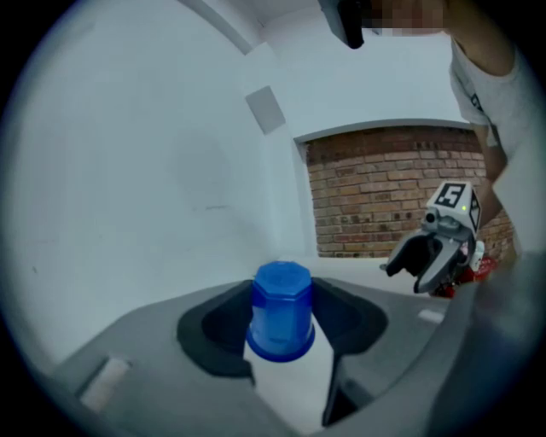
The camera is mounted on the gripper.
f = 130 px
The camera sees the spot at (369,224) at a depth of 66.0 centimeters.
By my estimate, the spot at (287,174) is 64.1 centimeters from the camera.
The estimated depth of the spot at (277,189) from the camera is 67.3 centimeters.
The distance from the spot at (339,189) to the spot at (277,189) is 37.3 centimeters.
